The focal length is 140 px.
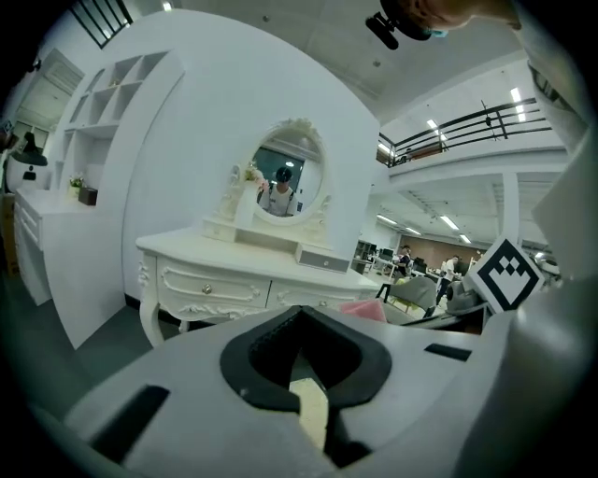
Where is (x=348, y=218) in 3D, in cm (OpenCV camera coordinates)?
(34.2, -11.7, 93.5)

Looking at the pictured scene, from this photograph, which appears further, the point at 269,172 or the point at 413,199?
the point at 413,199

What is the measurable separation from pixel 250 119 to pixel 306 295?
1.000m

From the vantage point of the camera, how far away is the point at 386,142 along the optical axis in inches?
118.84

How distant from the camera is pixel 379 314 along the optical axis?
0.149 metres

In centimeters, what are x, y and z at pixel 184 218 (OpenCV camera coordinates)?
(-64.9, -9.7, 66.9)

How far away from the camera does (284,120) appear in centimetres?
71.5

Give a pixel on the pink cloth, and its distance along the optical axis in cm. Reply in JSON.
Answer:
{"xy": [363, 309], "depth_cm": 14.9}

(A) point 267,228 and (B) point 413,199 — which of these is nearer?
(A) point 267,228

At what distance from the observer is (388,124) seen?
316.4 cm

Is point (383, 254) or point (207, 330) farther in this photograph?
point (383, 254)

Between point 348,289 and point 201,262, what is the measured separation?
0.509 meters

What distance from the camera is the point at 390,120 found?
2.893 meters

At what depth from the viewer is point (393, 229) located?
17.178 feet

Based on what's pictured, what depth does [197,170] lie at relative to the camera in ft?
2.160

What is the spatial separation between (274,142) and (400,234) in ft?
21.270

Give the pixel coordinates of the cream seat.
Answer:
(312, 411)

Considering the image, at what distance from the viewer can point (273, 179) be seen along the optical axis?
828mm

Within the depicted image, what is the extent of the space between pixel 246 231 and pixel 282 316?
64.4 centimetres
